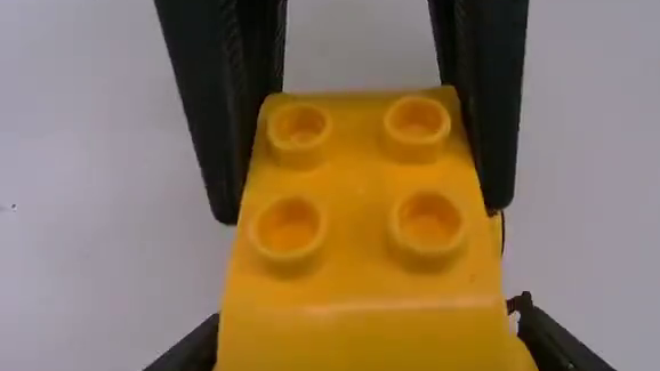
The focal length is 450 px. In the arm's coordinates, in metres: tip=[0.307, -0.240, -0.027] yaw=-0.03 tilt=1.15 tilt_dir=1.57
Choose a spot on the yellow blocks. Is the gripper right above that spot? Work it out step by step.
Yellow blocks: at (354, 362)
Spot straight below the gripper: (377, 333)
Error right in the image ~ 0.002 m
Error up in the image ~ -0.019 m
Image right, in the arm's axes = (cos(yaw), sin(yaw)) = (cos(-0.03), sin(-0.03)) = (1.000, -0.030)
Image up, in the arm's axes = (-sin(yaw), cos(yaw)) = (0.030, 1.000)
Move = error right * image right + error up * image up = 0.002 * (1.000, -0.030) + (-0.019) * (0.030, 1.000) = (0.001, -0.019) m
Goal = tip + move = (0.307, -0.240) + (0.001, -0.019) = (0.308, -0.259) m
Length of the move = sqrt(0.001**2 + (-0.019)**2) = 0.019 m
Lined up (within 0.02 m)? 0.019 < 0.02, so yes
